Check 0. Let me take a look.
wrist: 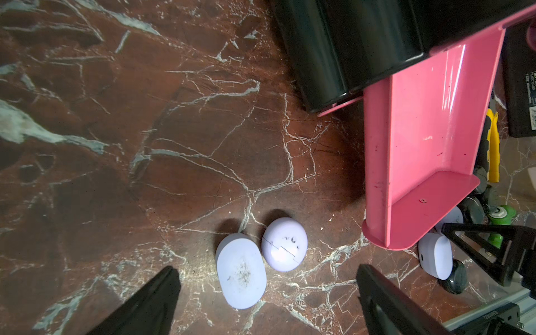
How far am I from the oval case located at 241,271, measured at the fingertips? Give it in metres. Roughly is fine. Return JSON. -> {"value_m": 0.08}
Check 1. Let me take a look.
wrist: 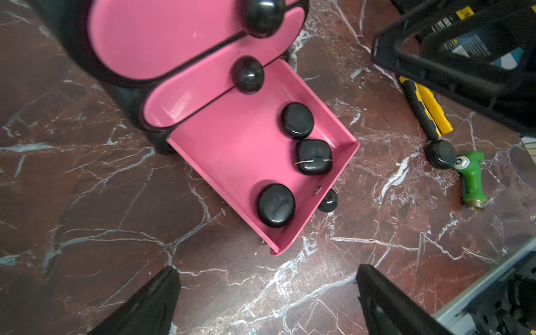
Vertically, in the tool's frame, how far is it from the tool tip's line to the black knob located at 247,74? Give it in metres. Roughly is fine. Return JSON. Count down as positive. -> {"down_m": -0.08}
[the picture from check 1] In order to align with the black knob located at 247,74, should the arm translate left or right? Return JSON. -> {"value": "left"}
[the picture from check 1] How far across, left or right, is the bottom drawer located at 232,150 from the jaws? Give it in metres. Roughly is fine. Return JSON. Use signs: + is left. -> {"left_m": 0.04}
